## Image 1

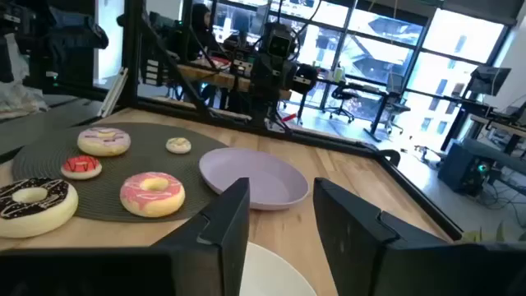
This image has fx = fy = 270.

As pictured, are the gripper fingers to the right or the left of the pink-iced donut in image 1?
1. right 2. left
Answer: 1
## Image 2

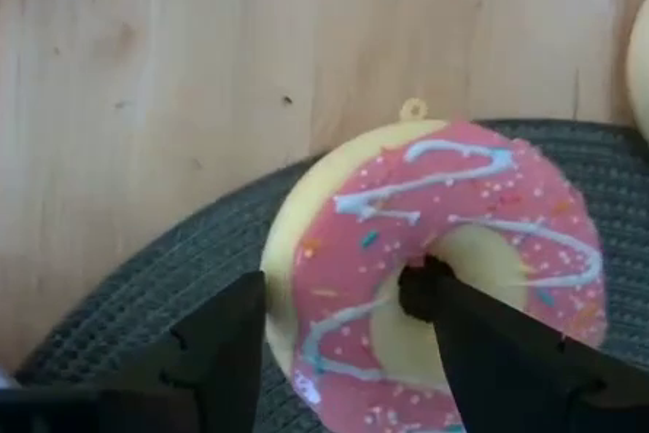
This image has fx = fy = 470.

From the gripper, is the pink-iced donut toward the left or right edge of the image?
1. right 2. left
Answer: 1
